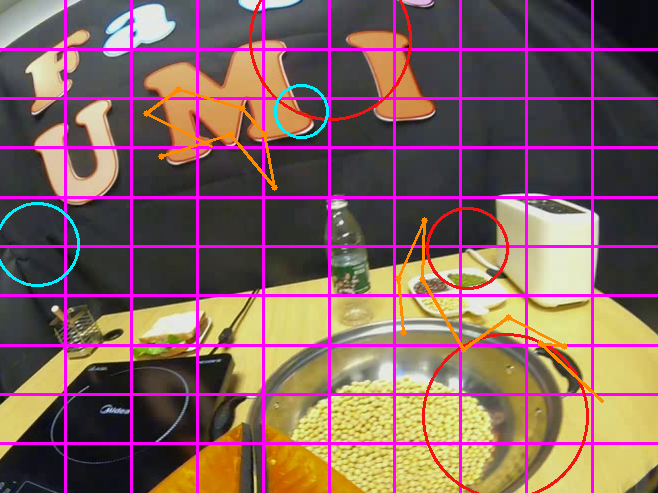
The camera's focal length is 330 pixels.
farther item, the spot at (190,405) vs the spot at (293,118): spot at (293,118)
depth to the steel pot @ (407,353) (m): 0.28
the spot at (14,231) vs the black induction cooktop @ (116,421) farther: spot at (14,231)
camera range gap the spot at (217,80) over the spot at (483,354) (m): 0.41
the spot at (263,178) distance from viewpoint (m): 0.73
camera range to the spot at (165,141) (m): 0.69
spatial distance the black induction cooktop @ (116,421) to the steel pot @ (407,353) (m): 0.32
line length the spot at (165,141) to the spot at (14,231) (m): 0.65
